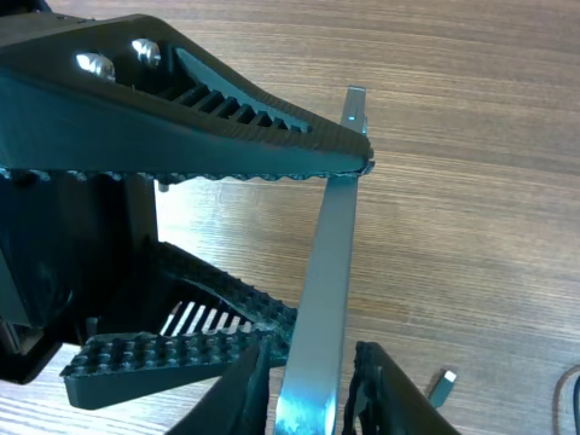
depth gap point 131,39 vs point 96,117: 23mm
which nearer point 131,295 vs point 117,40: point 117,40
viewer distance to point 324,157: 93mm
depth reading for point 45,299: 111mm
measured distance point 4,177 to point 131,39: 44mm
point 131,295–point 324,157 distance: 99mm
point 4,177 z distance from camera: 90mm
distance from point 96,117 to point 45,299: 61mm
